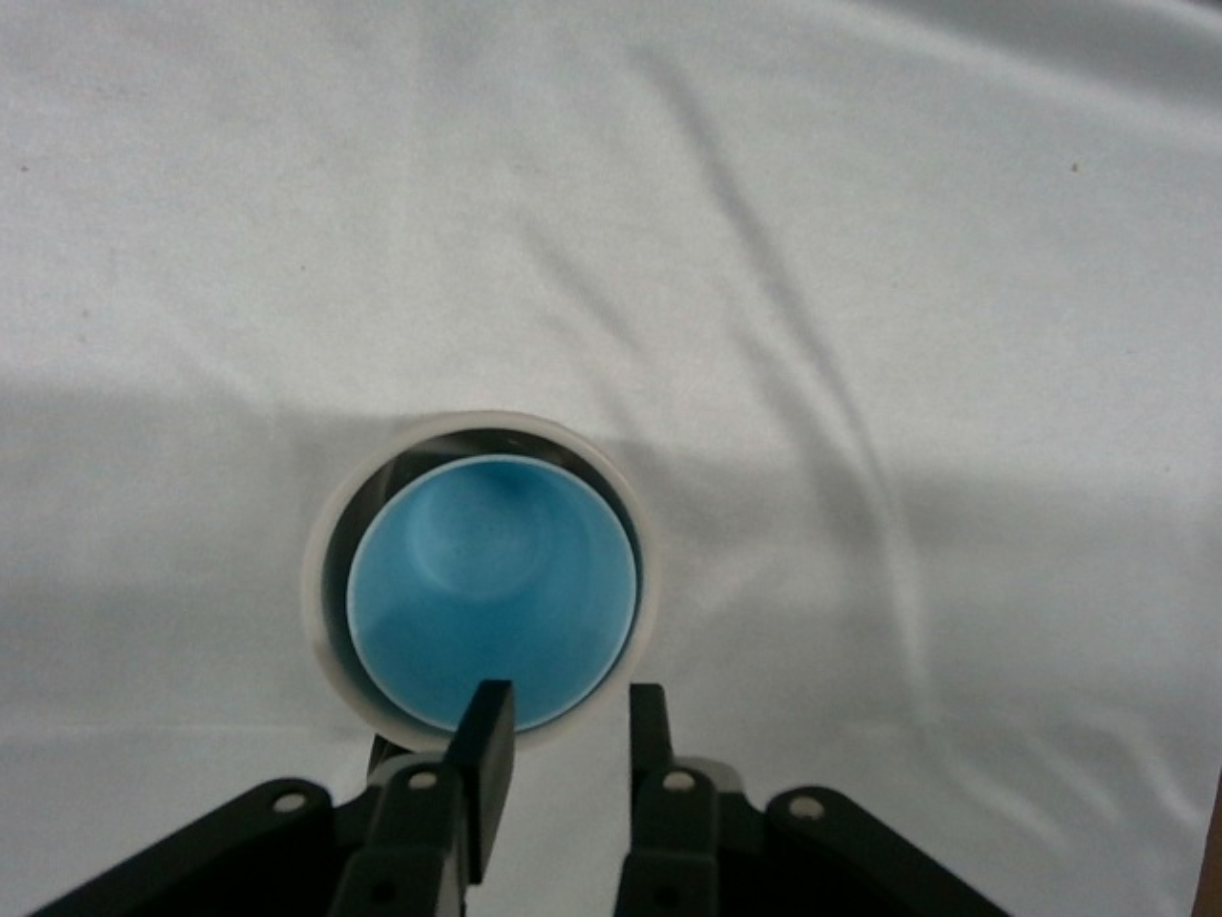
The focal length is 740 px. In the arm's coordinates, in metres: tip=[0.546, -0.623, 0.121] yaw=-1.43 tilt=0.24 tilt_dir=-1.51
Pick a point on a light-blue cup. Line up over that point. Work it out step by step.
Light-blue cup: pixel (482, 553)
Where the gripper would land: (525, 627)
Offset right in the picture: about -0.011 m
Offset up in the picture: about 0.020 m
Picture right, in the arm's axes = (cos(yaw), sin(yaw)) = (cos(-1.43), sin(-1.43)) = (0.140, -0.990)
Picture up, in the arm's axes = (-sin(yaw), cos(yaw)) = (0.990, 0.140)
Move = offset right * picture right + offset up * picture up = -0.011 * (0.140, -0.990) + 0.020 * (0.990, 0.140) = (0.018, 0.014) m
Target = tip + move = (0.546, -0.623) + (0.018, 0.014) = (0.564, -0.609) m
Distance to move = sqrt(0.018^2 + 0.014^2) = 0.023 m
Lined up before moving (within 0.02 m)? 0.023 >= 0.02, so no
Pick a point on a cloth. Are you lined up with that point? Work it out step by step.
Cloth: pixel (863, 272)
Where the gripper would land: (525, 627)
Offset right in the picture: about 0.146 m
Offset up in the picture: about 0.124 m
Picture right, in the arm's axes = (cos(yaw), sin(yaw)) = (cos(-1.43), sin(-1.43)) = (0.140, -0.990)
Picture up, in the arm's axes = (-sin(yaw), cos(yaw)) = (0.990, 0.140)
Move = offset right * picture right + offset up * picture up = 0.146 * (0.140, -0.990) + 0.124 * (0.990, 0.140) = (0.143, -0.127) m
Target = tip + move = (0.546, -0.623) + (0.143, -0.127) = (0.689, -0.750) m
Distance to move = sqrt(0.143^2 + (-0.127)^2) = 0.191 m
Lined up (within 0.02 m)? 0.191 >= 0.02, so no
